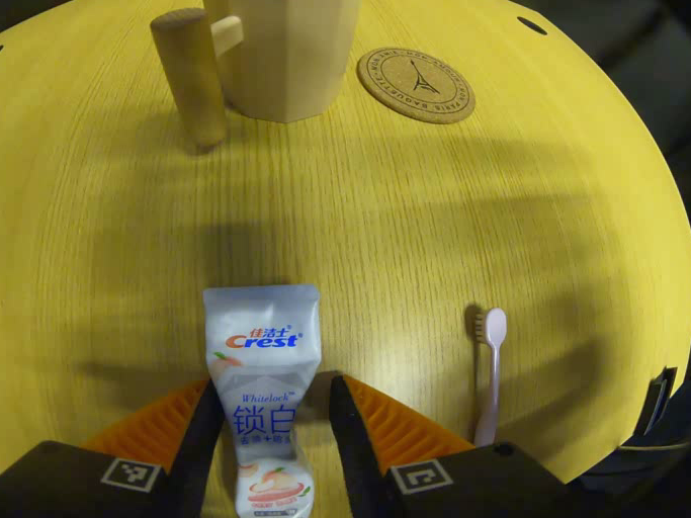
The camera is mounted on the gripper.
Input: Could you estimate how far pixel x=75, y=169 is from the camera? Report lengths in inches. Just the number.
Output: 5.5
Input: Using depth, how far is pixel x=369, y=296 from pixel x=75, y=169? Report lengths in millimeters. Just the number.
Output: 195
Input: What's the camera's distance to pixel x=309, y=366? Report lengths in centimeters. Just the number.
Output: 11.4
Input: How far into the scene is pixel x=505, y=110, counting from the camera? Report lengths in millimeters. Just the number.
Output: 216
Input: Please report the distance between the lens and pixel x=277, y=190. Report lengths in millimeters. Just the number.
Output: 162
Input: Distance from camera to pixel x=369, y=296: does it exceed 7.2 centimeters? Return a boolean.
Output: true
